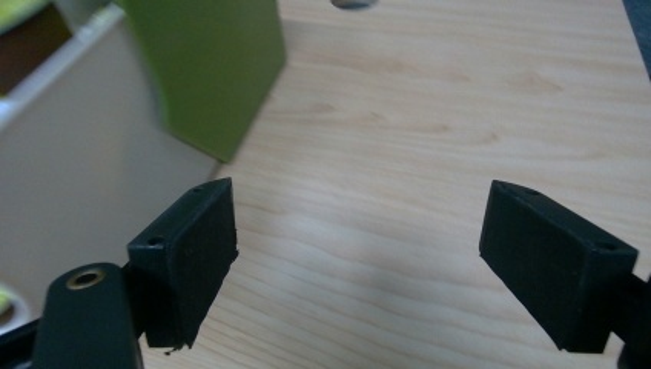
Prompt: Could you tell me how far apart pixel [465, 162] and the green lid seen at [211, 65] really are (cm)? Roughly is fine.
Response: 17 centimetres.

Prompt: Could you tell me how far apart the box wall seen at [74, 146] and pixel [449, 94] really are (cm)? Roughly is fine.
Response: 24 centimetres.

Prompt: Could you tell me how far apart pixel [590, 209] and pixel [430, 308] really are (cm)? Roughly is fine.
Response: 12 centimetres.

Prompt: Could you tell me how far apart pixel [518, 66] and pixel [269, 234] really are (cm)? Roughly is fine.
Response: 24 centimetres.

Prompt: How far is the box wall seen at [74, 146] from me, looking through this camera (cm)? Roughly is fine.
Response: 12 centimetres.

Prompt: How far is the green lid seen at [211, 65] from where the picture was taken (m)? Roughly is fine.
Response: 0.18 metres.

